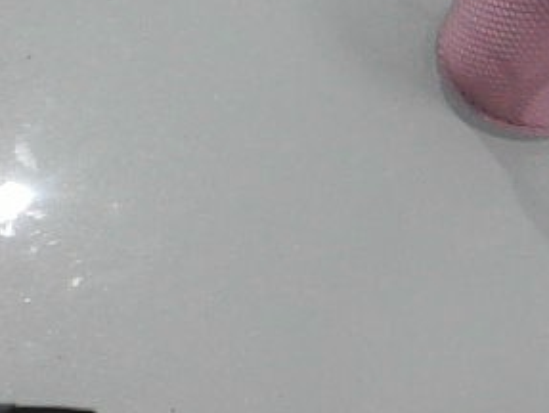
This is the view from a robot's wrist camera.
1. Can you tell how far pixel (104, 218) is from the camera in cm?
37.2
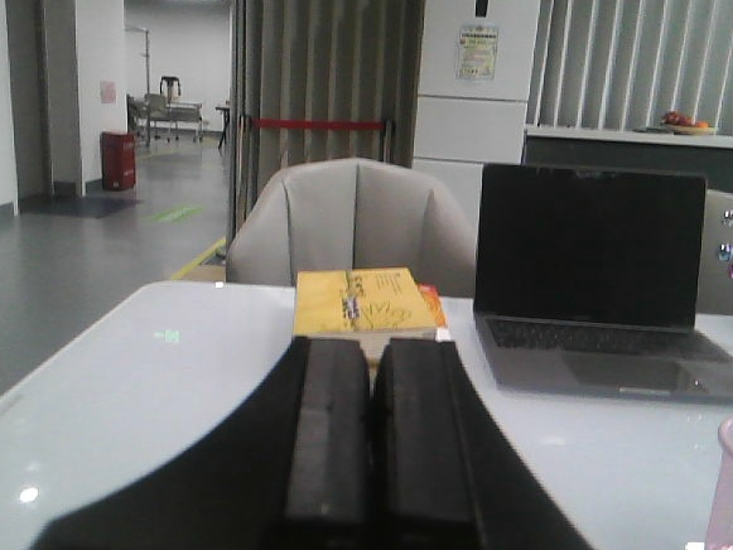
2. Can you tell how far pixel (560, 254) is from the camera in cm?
83.2
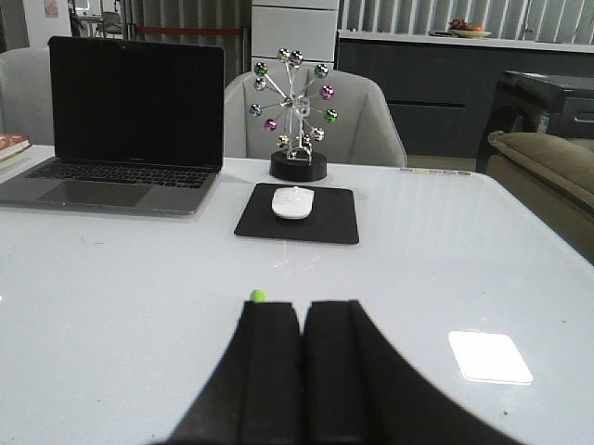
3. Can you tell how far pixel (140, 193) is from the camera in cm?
67.9
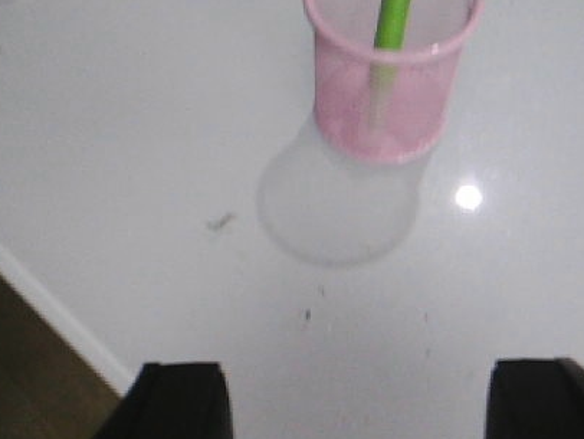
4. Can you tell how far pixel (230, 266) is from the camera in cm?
38.6
